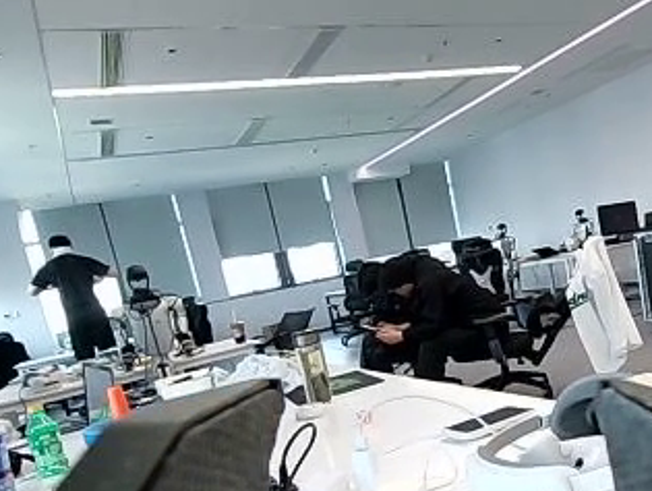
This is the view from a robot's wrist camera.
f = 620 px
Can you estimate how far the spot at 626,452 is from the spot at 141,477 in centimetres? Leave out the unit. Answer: 6.2
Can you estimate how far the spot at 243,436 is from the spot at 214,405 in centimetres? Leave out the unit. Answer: 0.7
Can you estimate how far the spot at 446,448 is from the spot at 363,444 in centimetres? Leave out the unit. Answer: 20.5
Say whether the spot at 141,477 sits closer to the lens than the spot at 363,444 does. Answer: yes
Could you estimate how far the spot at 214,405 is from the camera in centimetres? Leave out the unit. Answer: 8.3
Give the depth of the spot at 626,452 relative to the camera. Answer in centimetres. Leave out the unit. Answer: 7.9
